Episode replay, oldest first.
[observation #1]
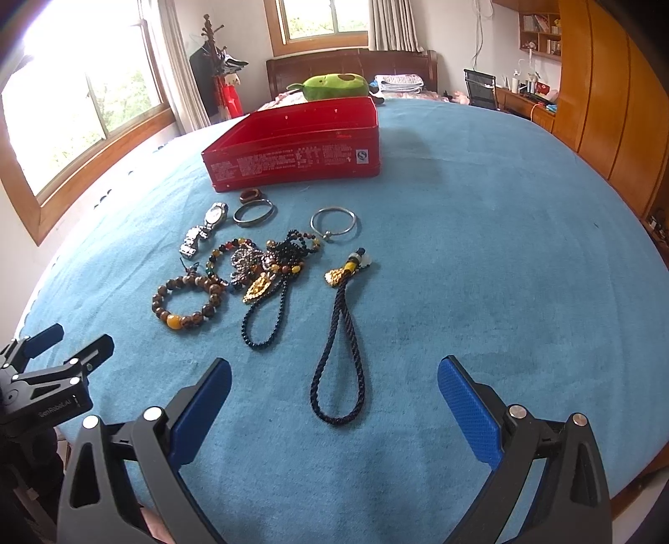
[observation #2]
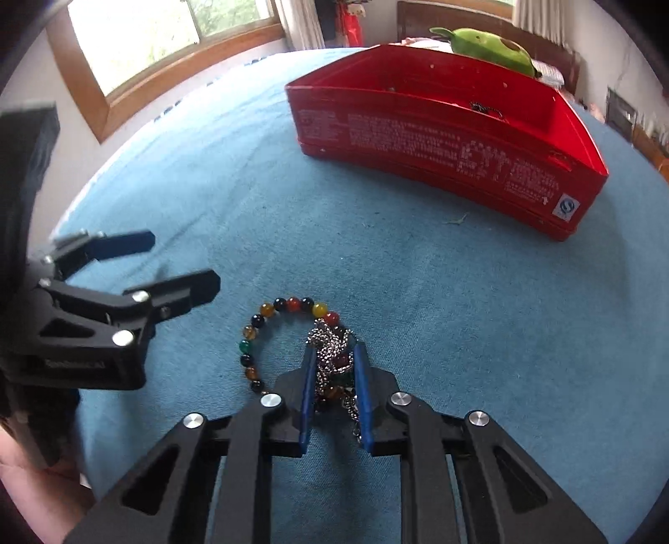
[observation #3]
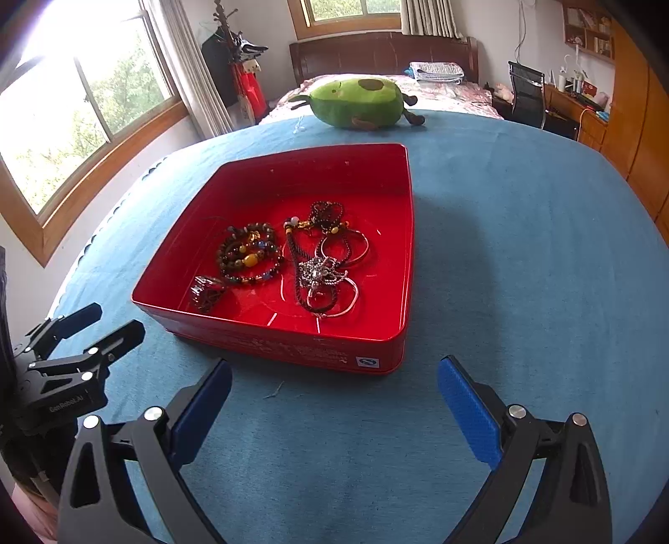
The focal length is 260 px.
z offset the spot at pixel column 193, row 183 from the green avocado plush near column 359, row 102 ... 7.3 centimetres
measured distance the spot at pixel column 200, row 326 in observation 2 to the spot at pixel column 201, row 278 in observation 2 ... 4.5 centimetres
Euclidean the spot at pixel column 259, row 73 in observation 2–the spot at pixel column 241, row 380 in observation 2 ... 63.1 centimetres
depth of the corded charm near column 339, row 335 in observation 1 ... 17.7 centimetres
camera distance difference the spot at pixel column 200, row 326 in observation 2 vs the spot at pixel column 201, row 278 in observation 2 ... 2.9 centimetres
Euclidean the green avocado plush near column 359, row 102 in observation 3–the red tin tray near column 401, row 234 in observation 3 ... 29.6 centimetres
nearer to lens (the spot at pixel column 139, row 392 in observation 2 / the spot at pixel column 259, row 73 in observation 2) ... the spot at pixel column 139, row 392 in observation 2
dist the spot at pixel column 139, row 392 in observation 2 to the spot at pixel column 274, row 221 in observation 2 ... 15.5 centimetres
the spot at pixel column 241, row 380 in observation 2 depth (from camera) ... 12.5 centimetres
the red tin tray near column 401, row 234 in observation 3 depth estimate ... 25.8 centimetres
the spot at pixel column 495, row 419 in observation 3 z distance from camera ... 6.2 centimetres
